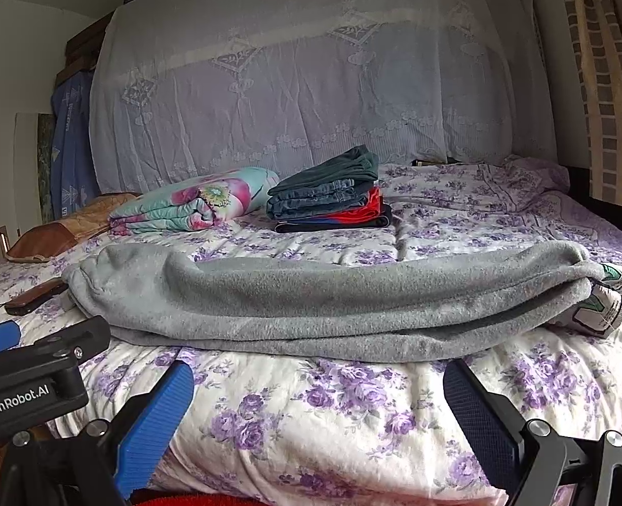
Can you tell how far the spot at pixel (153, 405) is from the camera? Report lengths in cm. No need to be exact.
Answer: 8 centimeters
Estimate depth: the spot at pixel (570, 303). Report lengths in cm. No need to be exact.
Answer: 18 centimeters
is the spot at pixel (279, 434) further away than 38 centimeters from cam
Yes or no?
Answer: no
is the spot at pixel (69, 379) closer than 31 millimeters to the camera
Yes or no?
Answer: no
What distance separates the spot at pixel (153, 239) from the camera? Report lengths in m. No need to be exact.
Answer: 0.72 meters
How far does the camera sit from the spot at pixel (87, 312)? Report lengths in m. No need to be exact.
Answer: 0.30 meters
